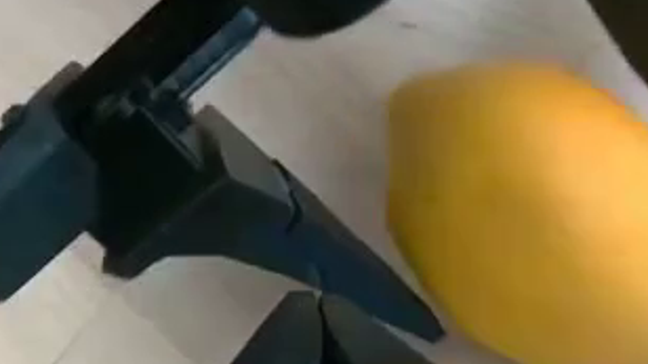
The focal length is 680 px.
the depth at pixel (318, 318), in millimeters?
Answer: Close to 94 millimetres.
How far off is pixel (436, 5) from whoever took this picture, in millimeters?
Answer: The depth is 205 millimetres.
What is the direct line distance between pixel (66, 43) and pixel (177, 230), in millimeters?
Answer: I get 144 millimetres.
